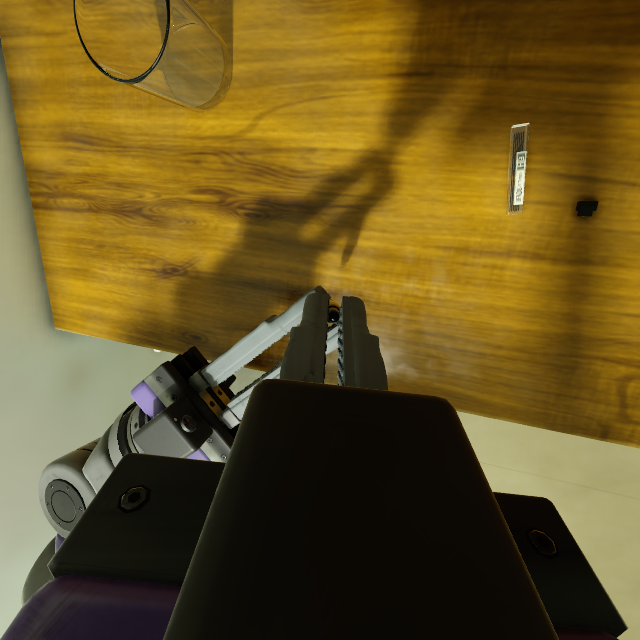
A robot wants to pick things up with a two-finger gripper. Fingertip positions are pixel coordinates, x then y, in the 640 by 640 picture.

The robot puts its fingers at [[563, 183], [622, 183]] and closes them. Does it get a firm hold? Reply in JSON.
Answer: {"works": false, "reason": "misses"}

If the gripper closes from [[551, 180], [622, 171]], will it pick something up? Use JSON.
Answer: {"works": false, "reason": "misses"}

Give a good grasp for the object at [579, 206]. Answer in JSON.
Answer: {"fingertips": [[559, 208], [611, 209]]}

